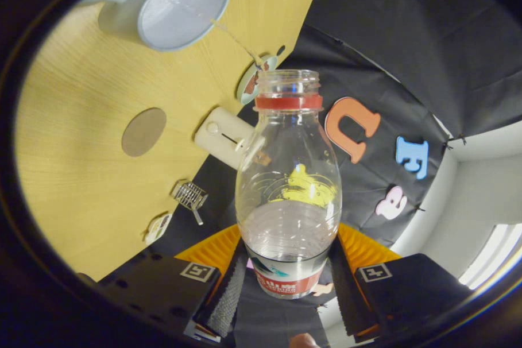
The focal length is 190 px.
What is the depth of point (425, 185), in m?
1.18
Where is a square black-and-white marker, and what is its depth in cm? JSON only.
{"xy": [197, 271], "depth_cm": 6.3}
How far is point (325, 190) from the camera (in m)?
0.09
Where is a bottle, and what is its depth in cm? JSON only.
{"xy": [289, 182], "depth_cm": 8.9}
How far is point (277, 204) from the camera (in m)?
0.09
